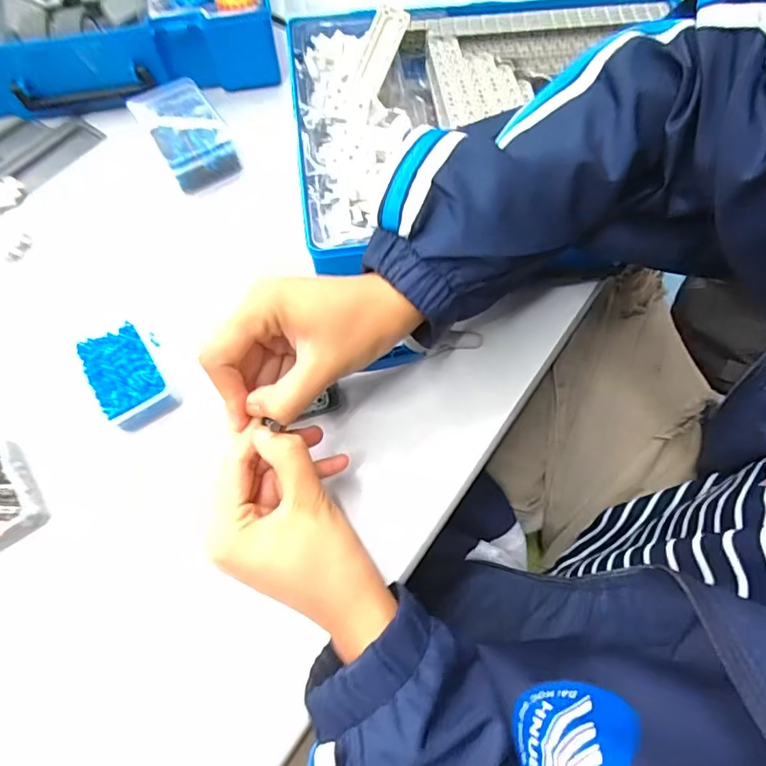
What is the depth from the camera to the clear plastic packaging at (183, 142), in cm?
45.4
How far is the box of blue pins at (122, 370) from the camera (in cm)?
35.7
